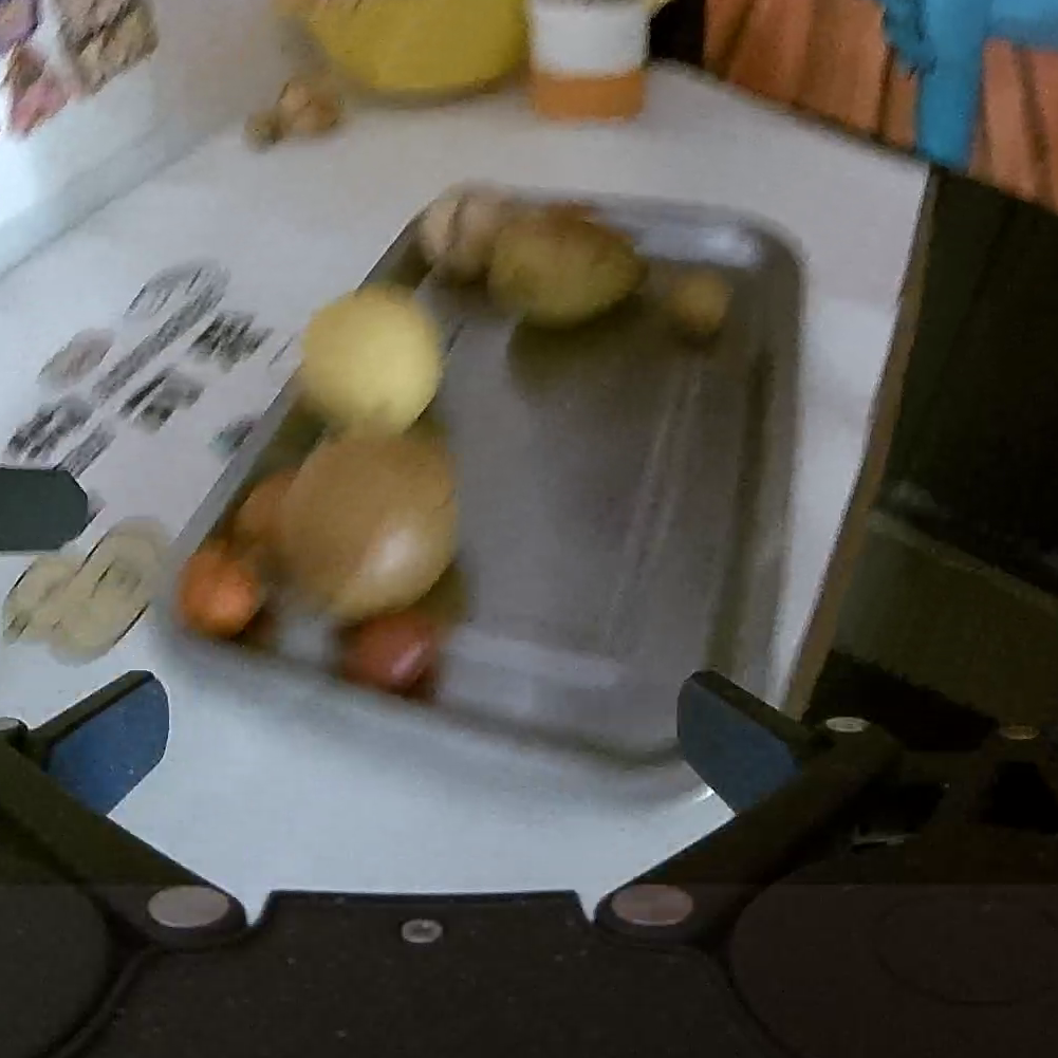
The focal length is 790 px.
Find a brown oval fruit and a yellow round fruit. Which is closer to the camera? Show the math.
Brown oval fruit: at (369, 520), depth ≈ 23.2 cm
Yellow round fruit: at (369, 373), depth ≈ 28.8 cm
Comparison: 23.2 < 28.8
Closer to the camera: brown oval fruit
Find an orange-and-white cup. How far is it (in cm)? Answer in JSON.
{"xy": [586, 43], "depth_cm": 44.6}
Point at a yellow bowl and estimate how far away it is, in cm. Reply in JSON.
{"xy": [457, 34], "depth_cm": 47.5}
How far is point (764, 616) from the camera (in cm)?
22.4
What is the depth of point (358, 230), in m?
0.432
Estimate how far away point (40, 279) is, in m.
0.441
